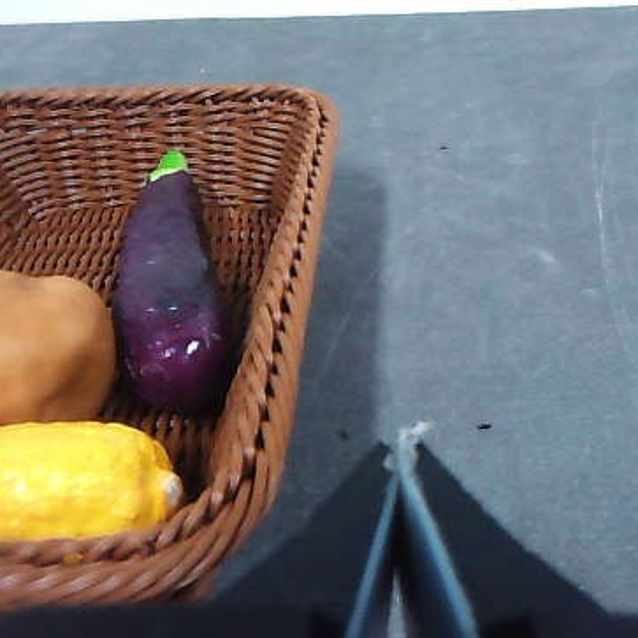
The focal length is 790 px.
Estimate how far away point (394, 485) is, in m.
0.110
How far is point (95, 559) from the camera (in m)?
0.172
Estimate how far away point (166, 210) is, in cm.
33.1
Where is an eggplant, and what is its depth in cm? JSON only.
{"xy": [171, 308], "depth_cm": 26.8}
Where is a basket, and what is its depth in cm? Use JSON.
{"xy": [14, 180], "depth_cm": 39.2}
